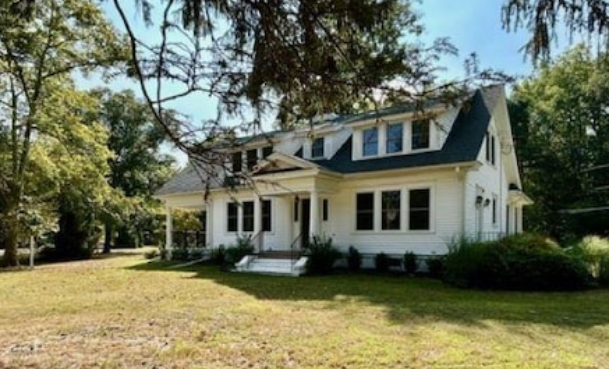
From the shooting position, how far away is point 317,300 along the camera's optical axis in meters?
9.34

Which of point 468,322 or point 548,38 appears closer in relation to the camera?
point 548,38

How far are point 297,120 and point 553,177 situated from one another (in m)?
35.7

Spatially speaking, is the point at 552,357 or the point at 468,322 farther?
the point at 468,322

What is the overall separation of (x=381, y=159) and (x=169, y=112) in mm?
12906

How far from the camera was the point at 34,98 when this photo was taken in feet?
51.1

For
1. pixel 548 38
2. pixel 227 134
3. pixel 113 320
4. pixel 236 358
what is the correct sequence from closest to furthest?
pixel 548 38 → pixel 227 134 → pixel 236 358 → pixel 113 320

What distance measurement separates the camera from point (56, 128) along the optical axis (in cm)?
1812

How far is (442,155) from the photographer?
1435 centimetres

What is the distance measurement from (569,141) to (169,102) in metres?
37.7

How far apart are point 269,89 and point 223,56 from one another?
0.47 meters

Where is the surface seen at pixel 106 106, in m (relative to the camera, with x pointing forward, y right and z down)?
(35.00, -15.82, -6.24)

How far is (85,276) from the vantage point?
583 inches

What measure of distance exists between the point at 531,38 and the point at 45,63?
18.2 meters

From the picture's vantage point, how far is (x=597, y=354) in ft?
17.6

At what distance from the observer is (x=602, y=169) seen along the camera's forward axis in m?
33.0

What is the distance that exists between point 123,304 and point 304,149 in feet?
35.9

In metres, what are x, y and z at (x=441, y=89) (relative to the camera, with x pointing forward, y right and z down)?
(3.49, 1.06, -0.74)

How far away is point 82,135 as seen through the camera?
61.1 feet

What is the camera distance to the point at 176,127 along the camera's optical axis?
11.8 feet

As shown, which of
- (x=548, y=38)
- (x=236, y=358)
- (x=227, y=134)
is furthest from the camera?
(x=236, y=358)

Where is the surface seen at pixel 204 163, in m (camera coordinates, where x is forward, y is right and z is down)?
(3.61, -0.82, -0.17)

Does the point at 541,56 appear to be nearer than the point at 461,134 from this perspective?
Yes
